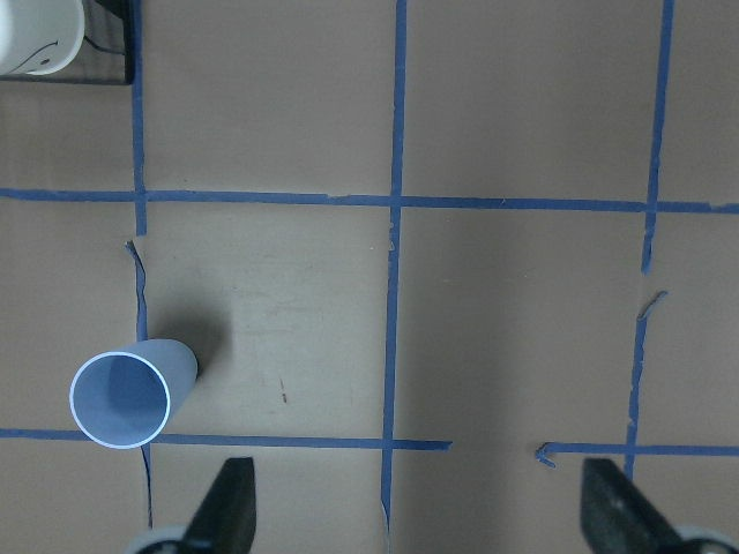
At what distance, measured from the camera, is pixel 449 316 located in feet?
1.695

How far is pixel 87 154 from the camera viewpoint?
0.501 metres

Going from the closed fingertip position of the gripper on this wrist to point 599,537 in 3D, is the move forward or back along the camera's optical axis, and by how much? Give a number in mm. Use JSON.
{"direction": "back", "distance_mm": 26}

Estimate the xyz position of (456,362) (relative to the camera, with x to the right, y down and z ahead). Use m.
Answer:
(0.082, 0.082, 0.522)

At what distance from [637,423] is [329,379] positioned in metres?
0.307

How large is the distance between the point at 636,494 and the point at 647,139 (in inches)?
17.97

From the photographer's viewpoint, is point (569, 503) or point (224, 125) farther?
point (569, 503)

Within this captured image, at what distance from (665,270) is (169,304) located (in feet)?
1.565

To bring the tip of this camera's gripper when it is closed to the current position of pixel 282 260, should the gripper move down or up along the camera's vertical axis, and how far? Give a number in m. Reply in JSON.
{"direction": "up", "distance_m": 0.075}

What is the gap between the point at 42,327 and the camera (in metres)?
0.522

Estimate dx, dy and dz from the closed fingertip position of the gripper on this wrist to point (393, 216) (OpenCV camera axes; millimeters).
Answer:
(7, -117, 346)

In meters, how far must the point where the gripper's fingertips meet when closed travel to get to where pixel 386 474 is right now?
0.400

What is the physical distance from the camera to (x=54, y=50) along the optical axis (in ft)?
1.339

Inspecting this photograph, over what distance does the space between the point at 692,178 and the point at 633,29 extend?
0.483ft

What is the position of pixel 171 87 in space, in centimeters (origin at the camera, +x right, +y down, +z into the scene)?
(-18.5, -17.7, 49.4)

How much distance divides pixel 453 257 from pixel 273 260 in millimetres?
172

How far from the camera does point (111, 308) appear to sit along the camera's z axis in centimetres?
51.9

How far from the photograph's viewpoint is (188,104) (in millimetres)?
495

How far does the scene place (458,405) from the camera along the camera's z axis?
527 mm

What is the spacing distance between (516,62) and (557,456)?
1.246 feet

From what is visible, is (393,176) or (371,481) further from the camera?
(371,481)

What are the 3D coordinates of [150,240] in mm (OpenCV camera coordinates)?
(-212, -37, 511)

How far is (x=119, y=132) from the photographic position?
49.9cm

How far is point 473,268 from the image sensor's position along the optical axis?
511mm

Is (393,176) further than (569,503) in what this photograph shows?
No
